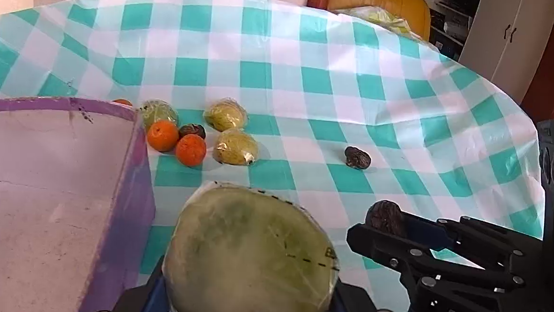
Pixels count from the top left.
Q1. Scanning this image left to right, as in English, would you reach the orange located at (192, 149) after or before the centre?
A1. Before.

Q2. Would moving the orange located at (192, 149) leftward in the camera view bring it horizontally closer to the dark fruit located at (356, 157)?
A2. No.

